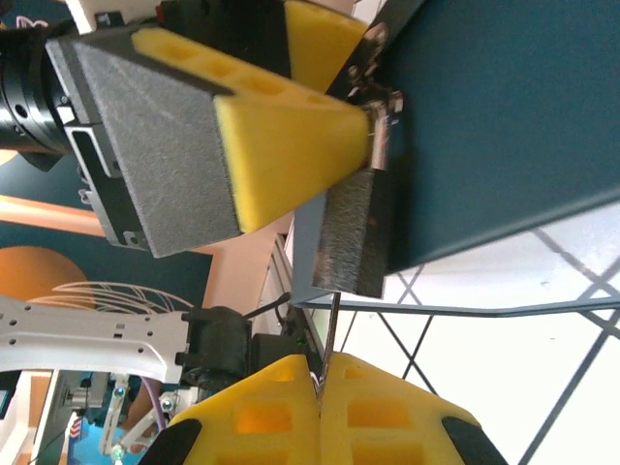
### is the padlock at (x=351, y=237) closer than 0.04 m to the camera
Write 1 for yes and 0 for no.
0

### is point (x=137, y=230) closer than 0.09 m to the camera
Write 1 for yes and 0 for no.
0

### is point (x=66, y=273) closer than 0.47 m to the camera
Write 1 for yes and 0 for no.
0

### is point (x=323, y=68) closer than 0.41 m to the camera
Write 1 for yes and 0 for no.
1

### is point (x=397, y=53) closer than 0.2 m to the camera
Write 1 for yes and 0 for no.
1

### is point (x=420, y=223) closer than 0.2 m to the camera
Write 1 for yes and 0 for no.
1

